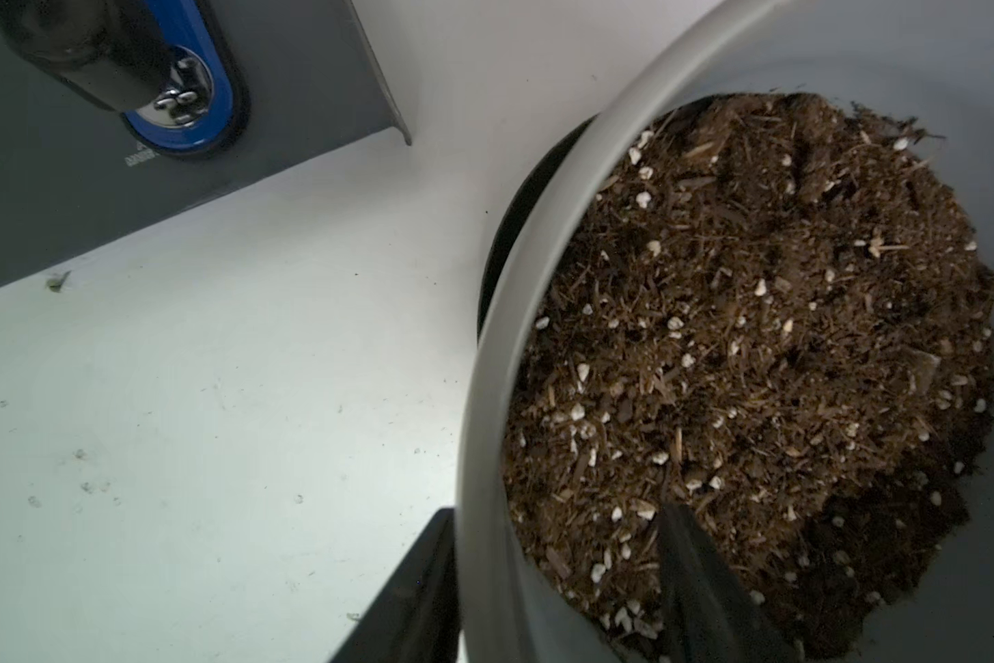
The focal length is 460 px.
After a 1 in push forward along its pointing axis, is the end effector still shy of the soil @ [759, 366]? yep
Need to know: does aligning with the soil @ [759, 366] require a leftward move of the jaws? nope
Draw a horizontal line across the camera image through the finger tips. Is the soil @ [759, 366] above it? yep
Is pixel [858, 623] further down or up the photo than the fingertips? down
